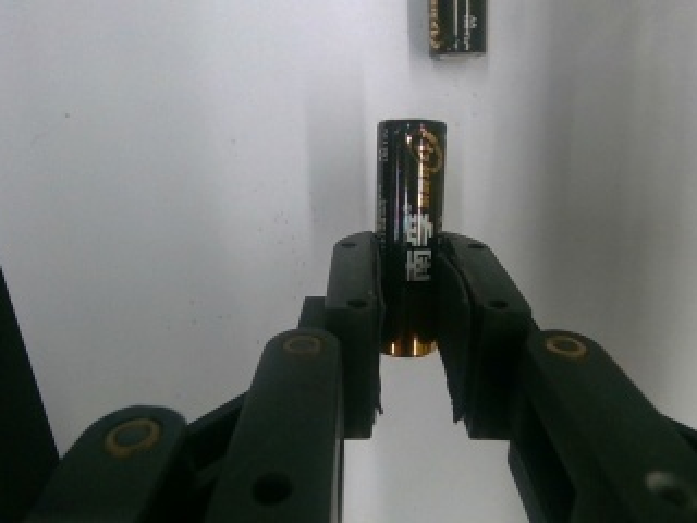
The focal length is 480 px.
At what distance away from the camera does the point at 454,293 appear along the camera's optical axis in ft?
0.276

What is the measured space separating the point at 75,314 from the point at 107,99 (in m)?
0.063

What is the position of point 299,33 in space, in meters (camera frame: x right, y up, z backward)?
(-0.012, 0.058, -0.122)

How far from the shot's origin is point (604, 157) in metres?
0.129

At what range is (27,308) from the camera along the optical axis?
0.142 meters

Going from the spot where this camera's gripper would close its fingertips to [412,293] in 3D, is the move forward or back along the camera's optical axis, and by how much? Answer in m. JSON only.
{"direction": "back", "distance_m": 0.019}

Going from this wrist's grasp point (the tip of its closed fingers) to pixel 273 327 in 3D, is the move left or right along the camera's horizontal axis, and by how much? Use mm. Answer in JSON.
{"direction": "left", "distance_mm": 36}

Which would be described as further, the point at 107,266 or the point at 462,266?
the point at 107,266

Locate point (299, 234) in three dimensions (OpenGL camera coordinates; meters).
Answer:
(-0.014, 0.008, -0.136)

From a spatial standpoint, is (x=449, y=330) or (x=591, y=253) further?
(x=591, y=253)

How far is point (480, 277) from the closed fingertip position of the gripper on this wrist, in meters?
0.031

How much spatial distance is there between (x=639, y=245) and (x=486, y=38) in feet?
0.246

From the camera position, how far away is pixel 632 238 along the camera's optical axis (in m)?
0.136

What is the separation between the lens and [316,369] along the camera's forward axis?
0.067m

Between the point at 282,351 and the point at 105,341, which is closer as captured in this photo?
the point at 282,351

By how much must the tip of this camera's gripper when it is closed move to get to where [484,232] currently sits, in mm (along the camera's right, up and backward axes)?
(25, 15, -23)

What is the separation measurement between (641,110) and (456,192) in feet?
0.181

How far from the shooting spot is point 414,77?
0.124 m

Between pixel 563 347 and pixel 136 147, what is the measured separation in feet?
0.380

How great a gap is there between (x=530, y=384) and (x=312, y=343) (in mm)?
33

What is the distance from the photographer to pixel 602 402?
2.31 inches

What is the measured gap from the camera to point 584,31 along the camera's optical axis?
12.1cm

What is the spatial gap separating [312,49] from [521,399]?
98 millimetres

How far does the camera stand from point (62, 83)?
0.412 feet

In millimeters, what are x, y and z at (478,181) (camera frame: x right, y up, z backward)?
(36, 22, -131)
